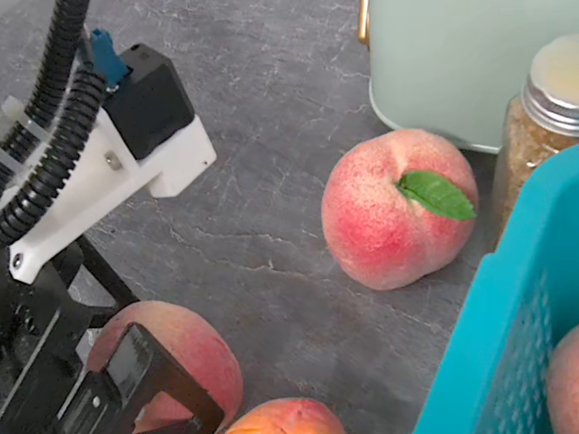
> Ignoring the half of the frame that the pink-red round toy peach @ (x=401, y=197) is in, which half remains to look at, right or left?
left
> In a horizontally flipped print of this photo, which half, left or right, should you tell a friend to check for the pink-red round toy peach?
left
